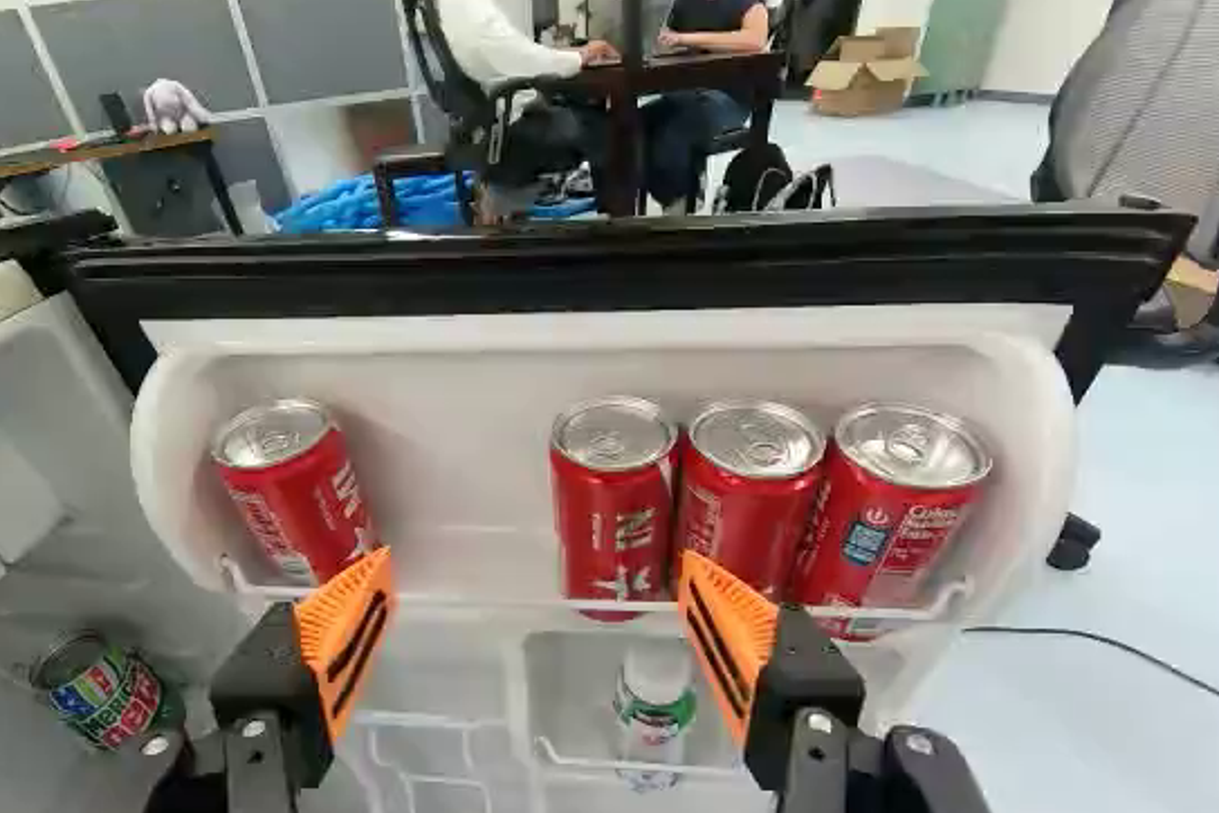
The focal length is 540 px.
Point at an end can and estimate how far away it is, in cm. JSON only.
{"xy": [887, 513], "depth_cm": 20.7}
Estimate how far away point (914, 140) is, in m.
4.070
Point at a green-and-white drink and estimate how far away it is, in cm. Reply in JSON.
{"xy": [654, 713], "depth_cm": 33.4}
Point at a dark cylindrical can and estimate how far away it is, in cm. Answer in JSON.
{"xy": [104, 690], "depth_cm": 40.1}
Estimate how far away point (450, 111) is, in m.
2.060
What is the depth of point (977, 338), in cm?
21.1
